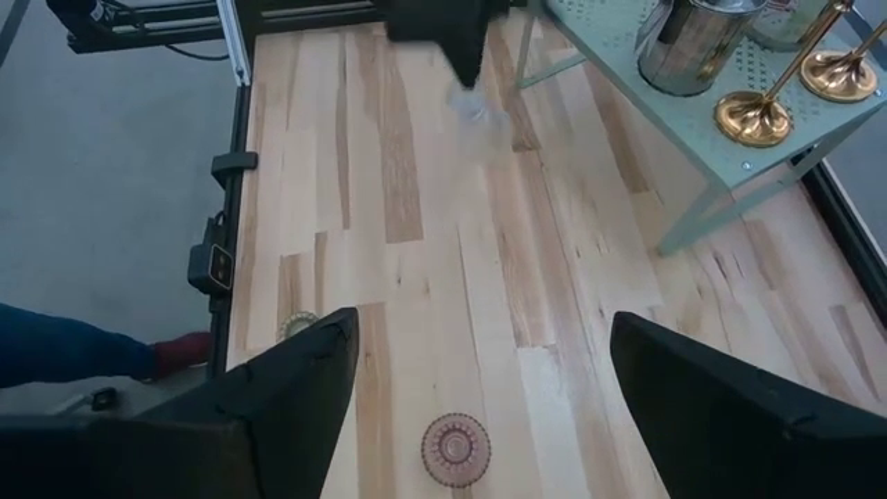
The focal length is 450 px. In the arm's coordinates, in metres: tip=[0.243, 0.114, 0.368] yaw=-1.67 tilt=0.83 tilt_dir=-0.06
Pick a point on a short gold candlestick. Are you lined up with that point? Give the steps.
Short gold candlestick: at (753, 118)
Spot straight below the gripper: (471, 445)
Gap right in the picture ≈ 0.263 m
Gap up in the picture ≈ 0.264 m
Picture right, in the arm's axes = (cos(yaw), sin(yaw)) = (cos(-1.67), sin(-1.67)) = (-0.099, -0.995)
Picture up, in the arm's axes = (-sin(yaw), cos(yaw)) = (0.995, -0.099)
Move = gap right × picture right + gap up × picture up = 0.263 × (-0.099, -0.995) + 0.264 × (0.995, -0.099) = (0.237, -0.288) m
Target = tip + move = (0.243, 0.114) + (0.237, -0.288) = (0.480, -0.174) m
Length of the move = √(0.237² + (-0.288)²) = 0.373 m
Lined up (within 0.02 m)? 0.373 ≥ 0.02, so no
